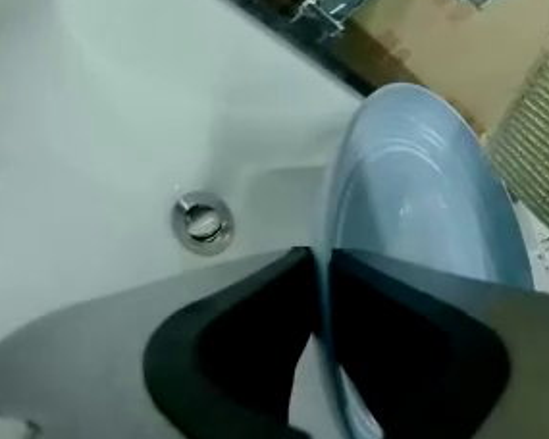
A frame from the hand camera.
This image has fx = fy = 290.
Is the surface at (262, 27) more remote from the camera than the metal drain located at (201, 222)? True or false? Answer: false
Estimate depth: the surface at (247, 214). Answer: about 293 mm
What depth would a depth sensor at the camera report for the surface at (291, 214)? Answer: about 313 mm
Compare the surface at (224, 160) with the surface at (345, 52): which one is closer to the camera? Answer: the surface at (345, 52)
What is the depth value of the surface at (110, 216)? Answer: about 225 mm
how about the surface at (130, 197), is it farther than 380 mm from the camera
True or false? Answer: false
